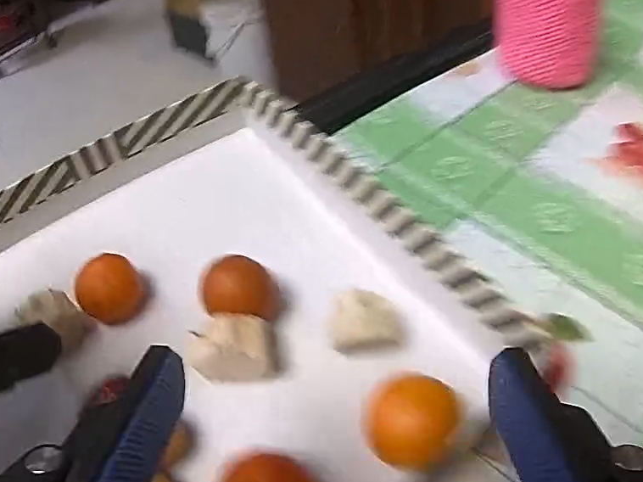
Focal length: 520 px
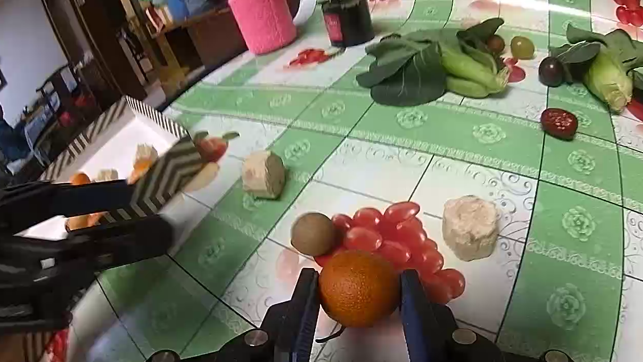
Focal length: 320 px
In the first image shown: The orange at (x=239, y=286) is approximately 3 cm in width.
